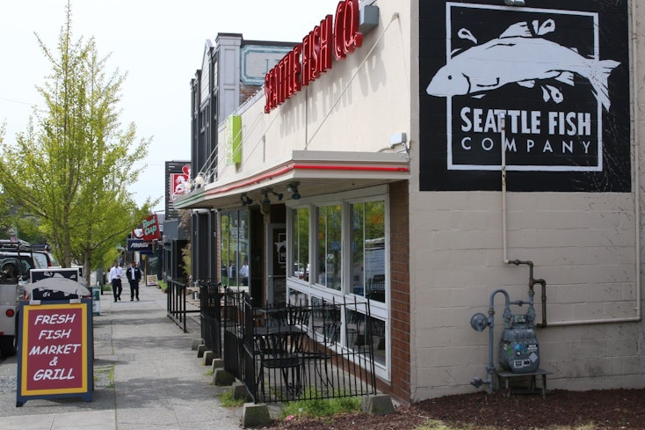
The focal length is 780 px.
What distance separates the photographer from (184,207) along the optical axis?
60.2 feet

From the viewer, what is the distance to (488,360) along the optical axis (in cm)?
904

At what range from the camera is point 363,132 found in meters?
10.6

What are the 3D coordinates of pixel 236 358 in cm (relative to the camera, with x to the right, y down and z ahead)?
(-111, 185, 1016)

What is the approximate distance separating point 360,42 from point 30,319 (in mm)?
5494

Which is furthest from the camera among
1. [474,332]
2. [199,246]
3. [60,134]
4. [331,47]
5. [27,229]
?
[199,246]

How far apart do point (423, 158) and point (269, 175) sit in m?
2.01

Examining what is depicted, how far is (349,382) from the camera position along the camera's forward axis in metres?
9.96

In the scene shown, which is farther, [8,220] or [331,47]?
[8,220]

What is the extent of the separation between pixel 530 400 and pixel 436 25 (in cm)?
441

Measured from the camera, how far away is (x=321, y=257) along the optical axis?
510 inches

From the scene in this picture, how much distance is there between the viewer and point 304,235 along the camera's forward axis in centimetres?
1408

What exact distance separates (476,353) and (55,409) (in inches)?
199

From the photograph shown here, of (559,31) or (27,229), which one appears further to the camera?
(27,229)

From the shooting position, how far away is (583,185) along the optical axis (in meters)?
9.44

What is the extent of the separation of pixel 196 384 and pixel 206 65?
1838cm

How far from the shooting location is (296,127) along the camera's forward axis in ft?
46.9

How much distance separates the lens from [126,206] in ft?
70.6

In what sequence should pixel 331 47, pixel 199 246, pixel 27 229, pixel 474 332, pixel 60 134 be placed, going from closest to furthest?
pixel 474 332 < pixel 331 47 < pixel 60 134 < pixel 27 229 < pixel 199 246

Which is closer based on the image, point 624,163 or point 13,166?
point 624,163

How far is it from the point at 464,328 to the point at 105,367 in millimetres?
6437

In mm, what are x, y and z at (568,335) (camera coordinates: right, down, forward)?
(2965, 1448, 9343)

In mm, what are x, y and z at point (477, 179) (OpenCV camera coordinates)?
(1822, -413, 9104)
